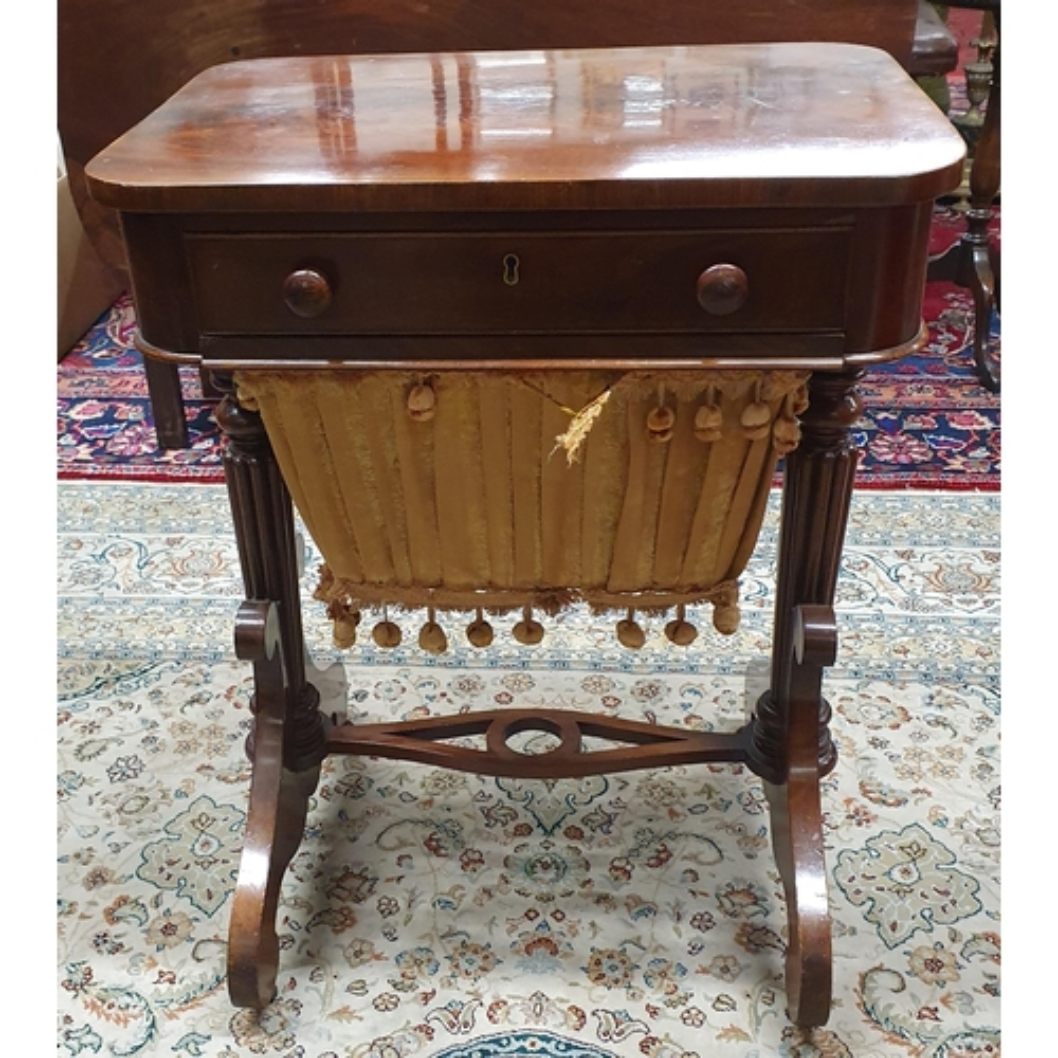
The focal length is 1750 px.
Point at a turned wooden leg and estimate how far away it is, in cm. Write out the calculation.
Pixel: (800, 682)
Edges: (794, 1018), (819, 377)
Span in pixels = √((819 − 794)² + (1018 − 377)²) = 641 px
Real span ≈ 49.2 cm
Distance = focal length × real span / span in pixels = 1750 × 49.2 / 641 = 134.3 cm
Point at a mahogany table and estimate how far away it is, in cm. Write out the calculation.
Pixel: (536, 282)
Edges: (231, 993), (671, 53)
Span in pixels = √((671 − 231)² + (993 − 53)²) = 1038 px
Real span ≈ 69.8 cm
Distance = focal length × real span / span in pixels = 1750 × 69.8 / 1038 = 117.7 cm
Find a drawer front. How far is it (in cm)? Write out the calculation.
Pixel: (523, 284)
Edges: (193, 284), (841, 278)
Span in pixels = √((841 − 193)² + (284 − 278)²) = 648 px
Real span ≈ 43.0 cm
Distance = focal length × real span / span in pixels = 1750 × 43.0 / 648 = 116.1 cm
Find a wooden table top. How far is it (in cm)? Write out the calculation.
Pixel: (538, 134)
Edges: (94, 159), (951, 128)
Span in pixels = √((951 − 94)² + (159 − 128)²) = 858 px
Real span ≈ 58.7 cm
Distance = focal length × real span / span in pixels = 1750 × 58.7 / 858 = 119.7 cm
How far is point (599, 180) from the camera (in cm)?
111.2
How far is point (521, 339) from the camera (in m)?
1.179
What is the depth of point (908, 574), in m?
1.902
